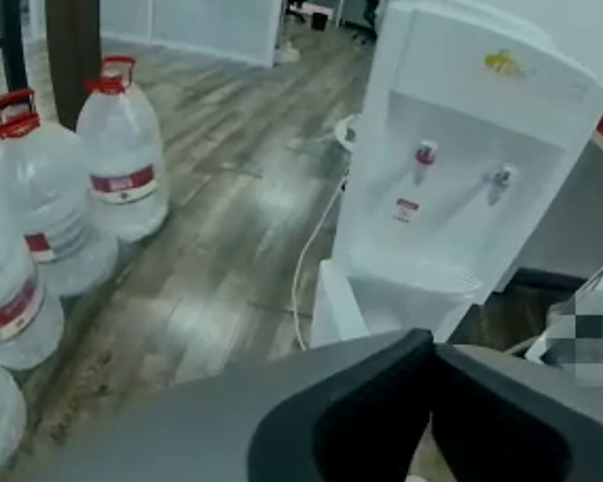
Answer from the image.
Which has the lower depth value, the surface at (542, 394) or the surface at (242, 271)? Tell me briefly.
That would be the surface at (542, 394).
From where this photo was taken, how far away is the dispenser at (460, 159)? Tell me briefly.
About 36.4 cm from the camera.
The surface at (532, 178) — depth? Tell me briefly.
The surface at (532, 178) sits about 34.0 cm away.
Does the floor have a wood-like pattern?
Yes, the floor has a wood-like plank pattern.
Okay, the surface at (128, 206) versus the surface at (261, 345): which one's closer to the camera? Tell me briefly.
the surface at (261, 345)
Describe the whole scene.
A white water dispenser stands on a wood-look floor, with a row of large clear bottles with red handles on the left. A pale cord runs across the floor near the dispenser, and the dark jaws of a gripper show at the bottom. Part of another area with chairs can be seen in the background.
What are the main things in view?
Water dispenser, large plastic bottles, white cord, gripper, wood-look floor
